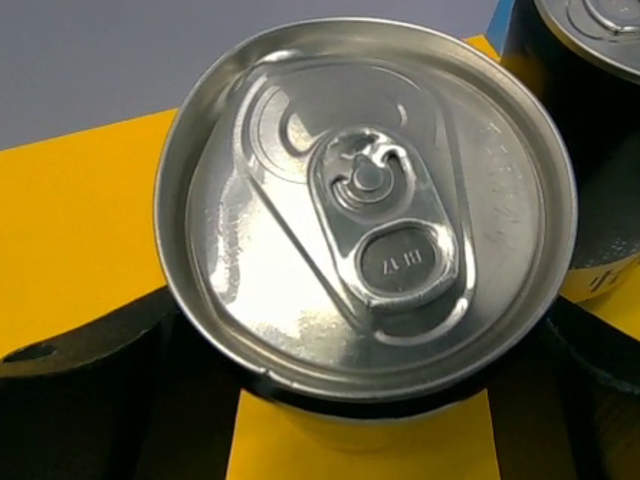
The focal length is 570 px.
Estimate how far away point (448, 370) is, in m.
0.083
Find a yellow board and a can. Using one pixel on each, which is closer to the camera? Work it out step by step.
Yellow board: pixel (45, 247), depth ≈ 20.3 cm
Can: pixel (364, 213), depth ≈ 9.2 cm
Depths: 9.2 < 20.3
Closer to the camera: can
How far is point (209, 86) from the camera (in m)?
0.102
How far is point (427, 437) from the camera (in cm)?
19.3
